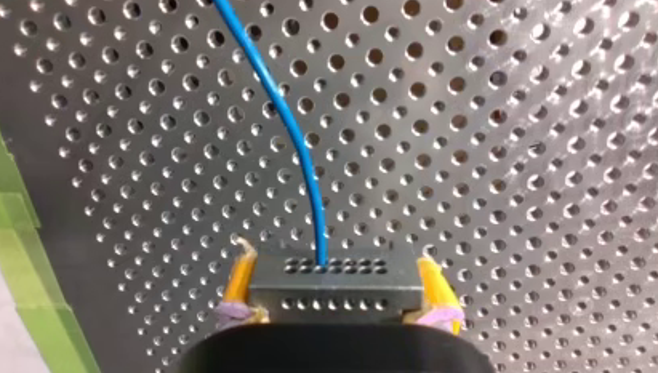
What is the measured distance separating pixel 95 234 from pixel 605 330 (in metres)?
0.338

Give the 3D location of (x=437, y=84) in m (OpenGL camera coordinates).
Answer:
(0.057, 0.053, -0.252)

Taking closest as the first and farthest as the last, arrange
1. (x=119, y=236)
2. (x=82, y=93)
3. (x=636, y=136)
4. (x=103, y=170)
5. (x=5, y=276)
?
1. (x=636, y=136)
2. (x=82, y=93)
3. (x=103, y=170)
4. (x=119, y=236)
5. (x=5, y=276)

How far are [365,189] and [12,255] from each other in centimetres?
24.9

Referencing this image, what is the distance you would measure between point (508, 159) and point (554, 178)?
29mm

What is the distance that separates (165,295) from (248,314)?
0.806 ft

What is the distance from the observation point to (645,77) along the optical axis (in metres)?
0.241

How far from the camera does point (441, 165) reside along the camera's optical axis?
27.1cm

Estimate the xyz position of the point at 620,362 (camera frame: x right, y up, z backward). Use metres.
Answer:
(0.196, -0.119, -0.322)

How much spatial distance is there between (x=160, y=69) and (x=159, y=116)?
0.087 feet

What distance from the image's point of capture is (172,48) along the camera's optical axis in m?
0.258

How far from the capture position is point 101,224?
0.313m

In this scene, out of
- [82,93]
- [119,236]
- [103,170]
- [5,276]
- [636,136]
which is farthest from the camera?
[5,276]

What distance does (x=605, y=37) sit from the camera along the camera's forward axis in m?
0.235

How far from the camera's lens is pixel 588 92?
0.246 meters

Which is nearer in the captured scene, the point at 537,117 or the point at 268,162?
the point at 537,117

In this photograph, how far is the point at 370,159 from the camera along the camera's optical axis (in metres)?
0.274

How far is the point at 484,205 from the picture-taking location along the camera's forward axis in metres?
0.280

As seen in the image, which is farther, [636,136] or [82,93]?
[82,93]

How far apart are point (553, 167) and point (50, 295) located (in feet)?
1.128

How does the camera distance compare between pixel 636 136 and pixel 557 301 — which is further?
pixel 557 301

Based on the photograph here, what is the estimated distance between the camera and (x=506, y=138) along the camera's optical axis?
26.1cm

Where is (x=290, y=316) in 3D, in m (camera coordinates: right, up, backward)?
(-0.009, -0.032, -0.117)
